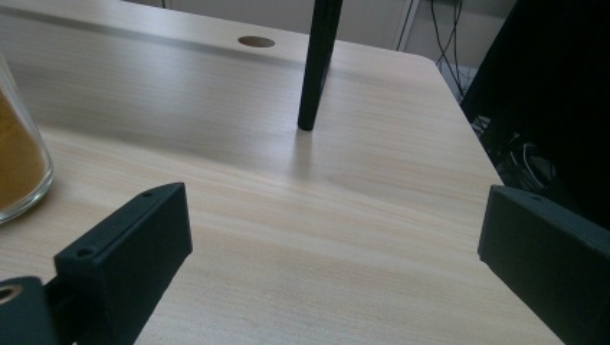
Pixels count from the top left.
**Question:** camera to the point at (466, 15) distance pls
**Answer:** 151.1cm

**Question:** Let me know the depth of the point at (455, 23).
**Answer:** 154.6cm

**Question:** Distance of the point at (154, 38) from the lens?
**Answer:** 55.6cm

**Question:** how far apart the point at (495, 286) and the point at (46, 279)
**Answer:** 31.2cm

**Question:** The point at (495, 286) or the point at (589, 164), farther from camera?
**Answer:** the point at (589, 164)

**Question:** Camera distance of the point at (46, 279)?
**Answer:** 19.4cm

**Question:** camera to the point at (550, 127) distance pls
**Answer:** 117.7cm

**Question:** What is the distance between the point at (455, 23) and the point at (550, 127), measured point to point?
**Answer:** 70.4cm

